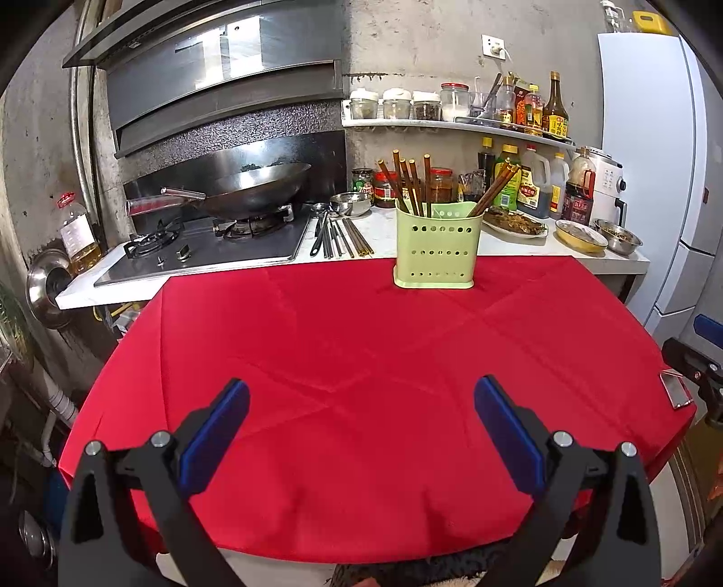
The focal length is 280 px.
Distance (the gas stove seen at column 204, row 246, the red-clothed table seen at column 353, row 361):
58.0 centimeters.
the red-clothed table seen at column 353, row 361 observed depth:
34.1 centimeters.
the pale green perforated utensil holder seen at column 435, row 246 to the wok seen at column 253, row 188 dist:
40.9 centimeters.
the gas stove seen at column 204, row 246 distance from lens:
66.7 centimeters.
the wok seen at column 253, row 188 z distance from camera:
54.4 centimeters.
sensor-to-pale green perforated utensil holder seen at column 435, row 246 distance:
42.2 centimeters.
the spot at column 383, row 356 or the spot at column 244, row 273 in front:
The spot at column 383, row 356.
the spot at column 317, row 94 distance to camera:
65.4 centimeters.
